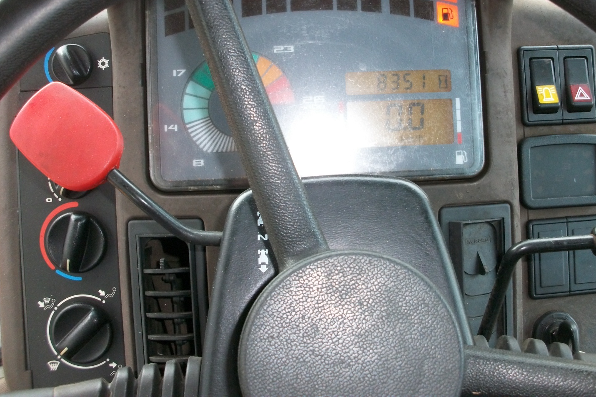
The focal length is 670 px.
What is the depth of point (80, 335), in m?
0.435
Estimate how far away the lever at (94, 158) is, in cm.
36.7
